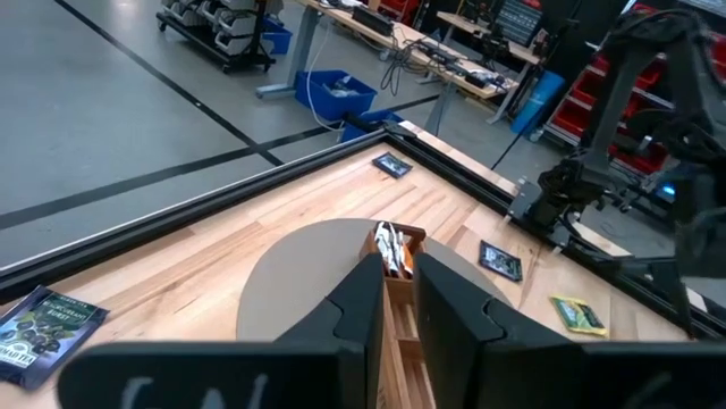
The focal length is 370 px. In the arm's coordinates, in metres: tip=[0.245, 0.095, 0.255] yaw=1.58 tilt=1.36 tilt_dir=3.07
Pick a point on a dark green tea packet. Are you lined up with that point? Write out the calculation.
Dark green tea packet: pixel (49, 324)
Going straight down, the gripper lands: below the picture
Offset right in the picture ≈ -0.201 m
Offset up in the picture ≈ 0.122 m
Picture right, in the arm's axes = (cos(yaw), sin(yaw)) = (cos(1.58), sin(1.58)) = (-0.009, 1.000)
Picture up, in the arm's axes = (-sin(yaw), cos(yaw)) = (-1.000, -0.009)
Move = offset right · picture right + offset up · picture up = -0.201 · (-0.009, 1.000) + 0.122 · (-1.000, -0.009) = (-0.120, -0.202) m
Goal = tip + move = (0.245, 0.095) + (-0.120, -0.202) = (0.125, -0.107) m
Distance to move = √((-0.120)² + (-0.202)²) = 0.235 m
Lined up (within 0.02 m)? 0.235 ≥ 0.02, so no
